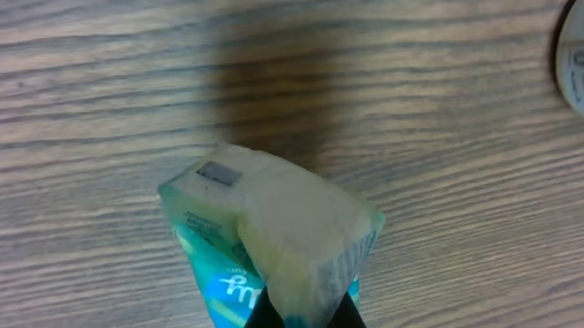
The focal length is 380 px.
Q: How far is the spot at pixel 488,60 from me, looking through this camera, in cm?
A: ~14.3 centimeters
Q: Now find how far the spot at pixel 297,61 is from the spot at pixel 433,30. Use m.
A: ~0.053 meters
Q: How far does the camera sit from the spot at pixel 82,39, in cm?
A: ~13.4 centimeters
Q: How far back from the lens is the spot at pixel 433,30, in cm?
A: ~13.8 centimeters
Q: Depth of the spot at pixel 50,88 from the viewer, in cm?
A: ~13.9 centimeters
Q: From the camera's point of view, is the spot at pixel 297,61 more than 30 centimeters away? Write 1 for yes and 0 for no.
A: 0
